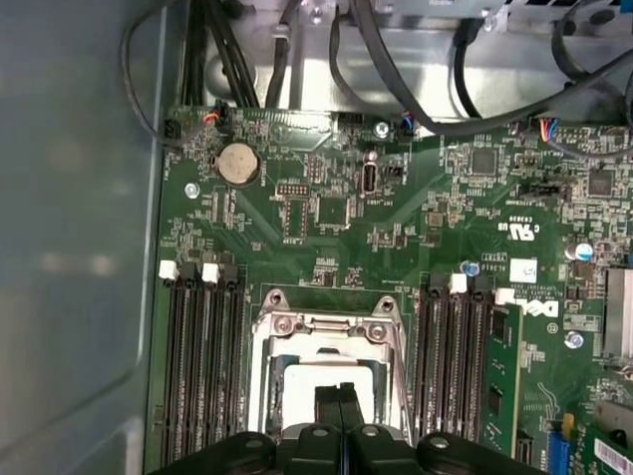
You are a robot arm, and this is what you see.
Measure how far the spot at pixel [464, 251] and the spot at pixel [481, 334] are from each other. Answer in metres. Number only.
0.041
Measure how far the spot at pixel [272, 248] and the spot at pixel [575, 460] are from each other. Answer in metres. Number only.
0.170
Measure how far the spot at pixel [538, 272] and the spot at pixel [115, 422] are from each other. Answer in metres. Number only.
0.212
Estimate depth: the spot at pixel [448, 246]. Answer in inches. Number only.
7.8
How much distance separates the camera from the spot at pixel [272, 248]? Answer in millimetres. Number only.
200
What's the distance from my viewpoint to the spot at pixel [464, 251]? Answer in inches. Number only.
7.8
